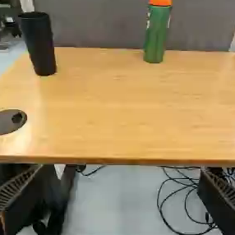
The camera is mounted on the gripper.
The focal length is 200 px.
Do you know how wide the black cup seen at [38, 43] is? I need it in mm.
76
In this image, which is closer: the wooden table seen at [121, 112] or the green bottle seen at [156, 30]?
wooden table
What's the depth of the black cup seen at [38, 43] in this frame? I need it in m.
0.537
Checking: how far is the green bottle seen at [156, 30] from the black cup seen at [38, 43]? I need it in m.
0.370
